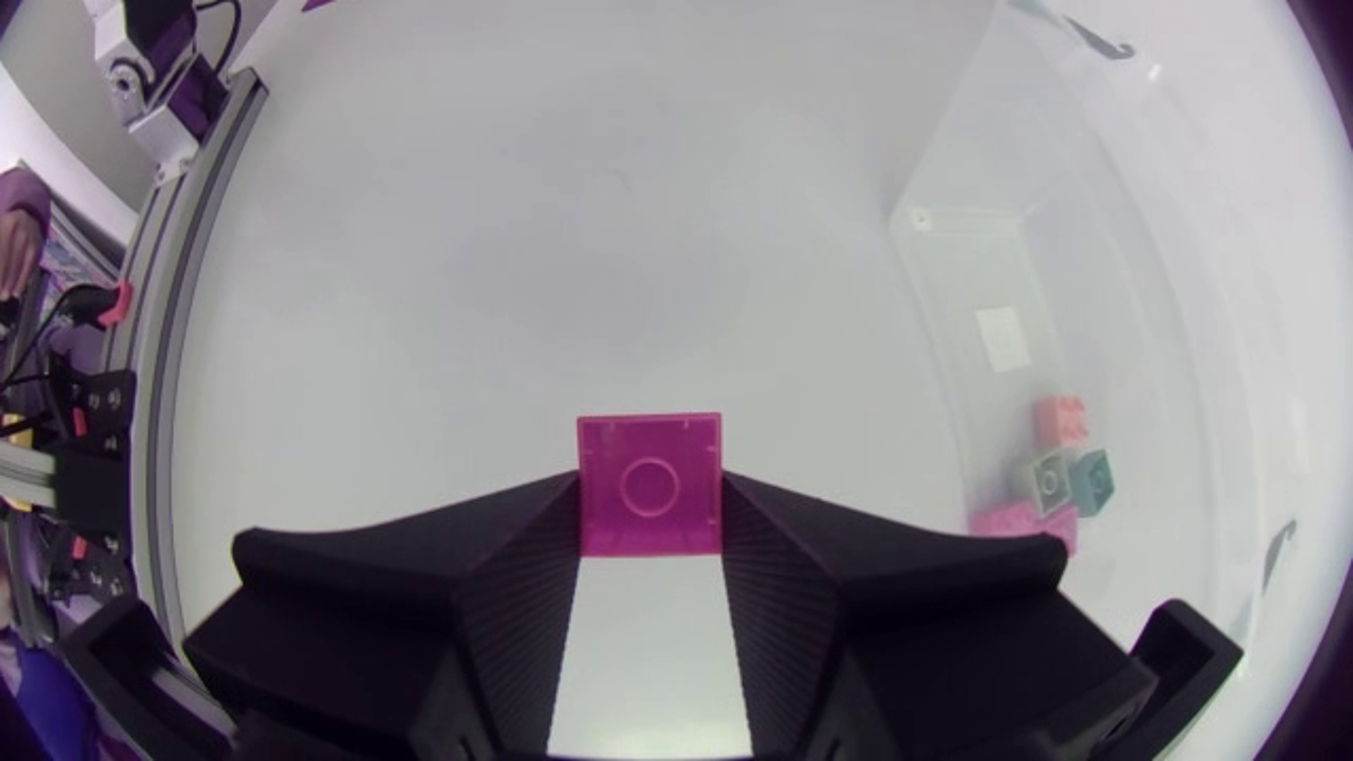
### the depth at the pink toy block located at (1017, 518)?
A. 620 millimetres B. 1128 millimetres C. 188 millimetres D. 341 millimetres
C

